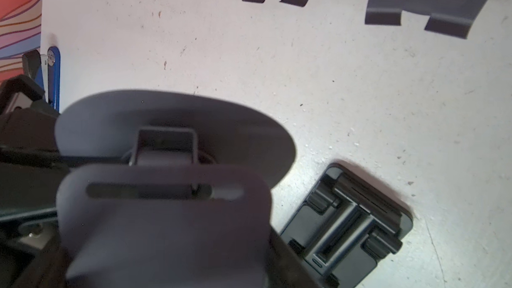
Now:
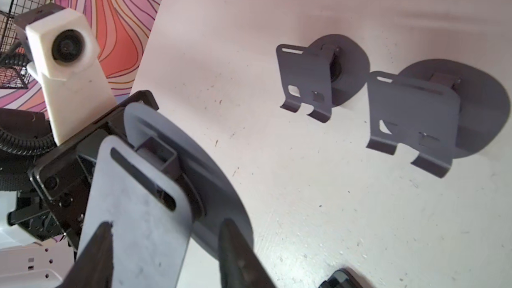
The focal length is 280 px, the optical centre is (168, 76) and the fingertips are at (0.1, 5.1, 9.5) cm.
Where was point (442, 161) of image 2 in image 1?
[463, 17]
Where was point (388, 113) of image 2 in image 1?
out of view
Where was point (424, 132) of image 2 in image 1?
out of view
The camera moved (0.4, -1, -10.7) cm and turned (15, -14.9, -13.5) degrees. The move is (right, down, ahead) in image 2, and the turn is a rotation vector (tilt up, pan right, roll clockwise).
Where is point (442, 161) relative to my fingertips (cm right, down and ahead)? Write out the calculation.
Same point in image 1: (463, 17)
Lens distortion: small
With the camera's turn undone = (463, 17) rotated by (-15, 14.9, 13.5) degrees = (687, 195)
Parallax in x = 687 - 442 = 245 px
Pixels from centre = 687 - 168 = 519 px
Depth = (focal length * move right - pixels from centre * move ahead) / parallax = (280 * 0.4 - 519 * (-10.7)) / 245 = (112 - (-5553.3)) / 245 = 5665.3 / 245 = 23.1 cm
Right of the camera ~ 22.8 cm
Down from the camera ~ 6.5 cm
Offset = (right, down, depth) - fingertips = (22.8, 6.5, 23.1) - (0.1, 5.1, 9.5) = (22.7, 1.4, 13.6) cm
Between the fingers? no
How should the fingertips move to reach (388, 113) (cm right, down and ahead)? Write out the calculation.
Same point in image 1: out of view, so can't triangulate
Depth by eye ~ 24.7 cm
Right of the camera ~ 19.6 cm
Down from the camera ~ 3.0 cm
Offset = (right, down, depth) - fingertips = (19.6, 3.0, 24.7) - (0.1, 5.1, 9.5) = (19.5, -2.1, 15.2) cm
Between the fingers? no
